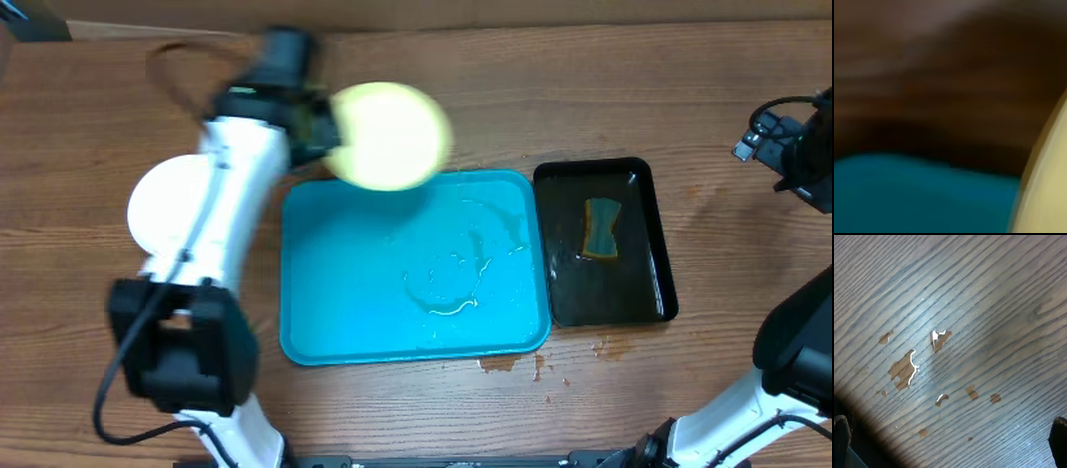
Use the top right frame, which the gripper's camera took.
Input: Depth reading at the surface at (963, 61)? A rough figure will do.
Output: Approx. 24 centimeters
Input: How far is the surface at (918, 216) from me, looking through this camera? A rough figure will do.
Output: Approx. 24 centimeters
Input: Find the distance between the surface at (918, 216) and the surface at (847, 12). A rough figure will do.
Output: Approx. 10 centimeters
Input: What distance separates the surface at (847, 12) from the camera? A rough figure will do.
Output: Approx. 23 centimeters
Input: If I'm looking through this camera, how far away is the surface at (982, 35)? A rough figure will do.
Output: Approx. 24 centimeters
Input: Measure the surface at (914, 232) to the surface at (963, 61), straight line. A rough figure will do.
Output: Approx. 9 centimeters
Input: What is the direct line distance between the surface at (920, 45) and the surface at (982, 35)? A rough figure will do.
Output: Approx. 3 centimeters
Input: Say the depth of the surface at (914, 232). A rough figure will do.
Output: Approx. 24 centimeters
